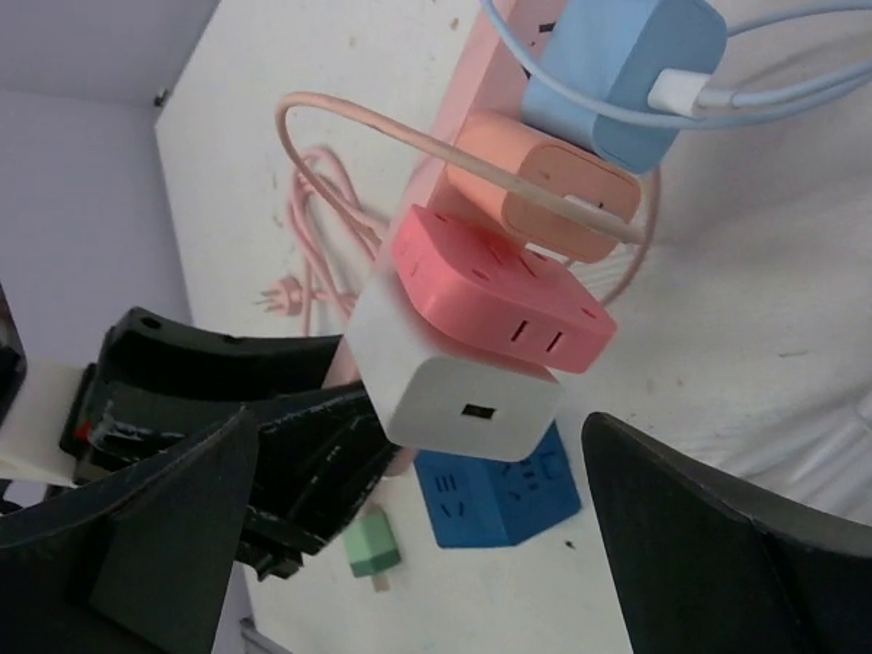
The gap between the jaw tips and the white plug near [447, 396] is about 15 mm.
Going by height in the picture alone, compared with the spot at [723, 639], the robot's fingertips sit higher.
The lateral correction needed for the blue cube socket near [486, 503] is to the right.
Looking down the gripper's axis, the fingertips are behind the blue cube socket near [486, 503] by 44 mm.
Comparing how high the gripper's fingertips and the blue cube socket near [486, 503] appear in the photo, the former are higher.
